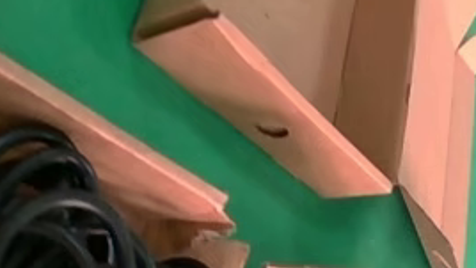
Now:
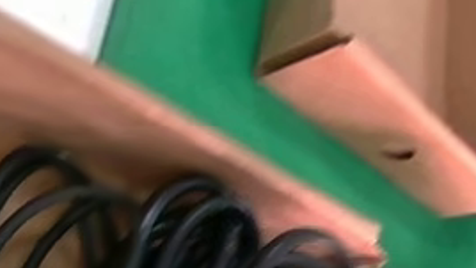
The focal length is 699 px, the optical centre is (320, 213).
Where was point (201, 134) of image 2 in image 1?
[36, 86]
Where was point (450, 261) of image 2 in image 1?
[325, 240]
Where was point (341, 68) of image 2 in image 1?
[210, 42]
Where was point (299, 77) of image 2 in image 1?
[172, 46]
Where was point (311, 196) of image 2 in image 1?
[149, 159]
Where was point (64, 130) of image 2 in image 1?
out of view
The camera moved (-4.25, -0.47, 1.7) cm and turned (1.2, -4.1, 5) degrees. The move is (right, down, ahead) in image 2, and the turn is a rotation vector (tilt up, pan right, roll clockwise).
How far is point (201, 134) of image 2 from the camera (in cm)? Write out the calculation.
Match in image 1: (36, 86)
Lens distortion: small
Without the rotation = (36, 86) rotated by (-1.2, 4.1, -5) degrees = (85, 126)
Parallax in x = 85 - 201 = -116 px
Pixels from centre = 85 - 320 = -235 px
Depth = (focal length × move right - pixels from centre × move ahead) / parallax = (699 × (-4.25) - (-235) × 1.7) / (-116) = (-2970.75 - (-399.5)) / (-116) = -2571.25 / (-116) = 22.2 cm
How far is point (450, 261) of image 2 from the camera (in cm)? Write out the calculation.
Match in image 1: (325, 240)
Lens distortion: small
Without the rotation = (325, 240) rotated by (-1.2, 4.1, -5) degrees = (378, 252)
Parallax in x = 378 - 450 = -72 px
Pixels from centre = 378 - 320 = 58 px
Depth = (focal length × move right - pixels from centre × move ahead) / parallax = (699 × (-4.25) - 58 × 1.7) / (-72) = (-2970.75 - 98.6) / (-72) = -3069.35 / (-72) = 42.6 cm
